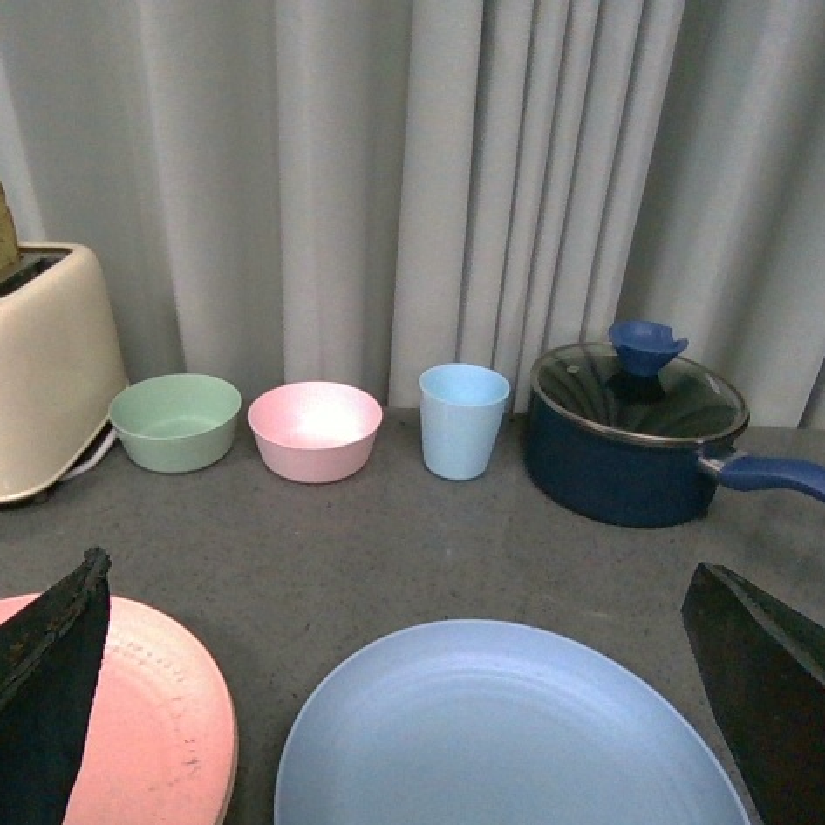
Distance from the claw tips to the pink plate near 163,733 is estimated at 0.324 m.
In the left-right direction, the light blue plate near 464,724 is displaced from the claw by 0.064 m to the right.
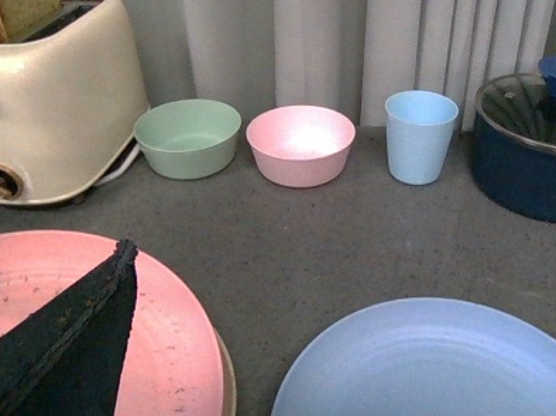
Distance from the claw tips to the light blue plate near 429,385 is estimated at 0.324 m.
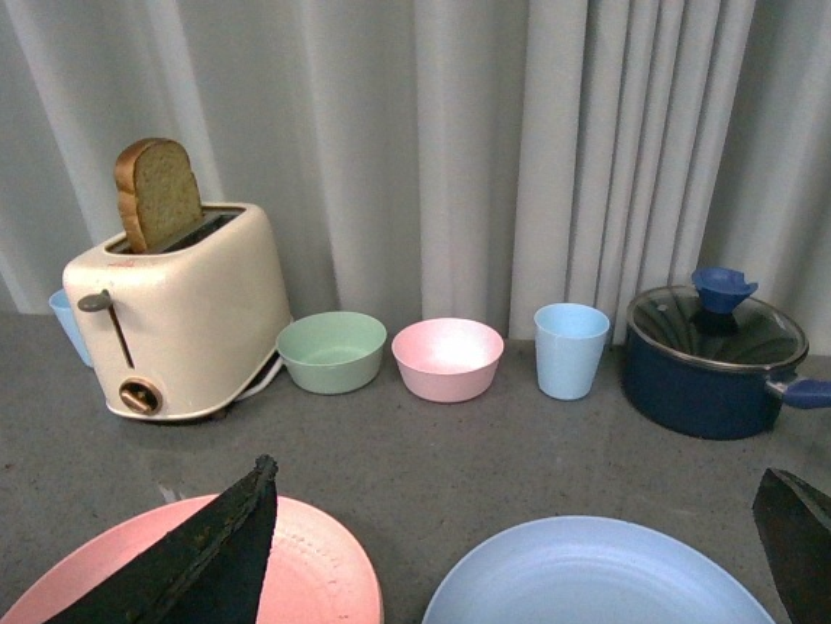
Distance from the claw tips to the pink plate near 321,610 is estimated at 0.324 m.
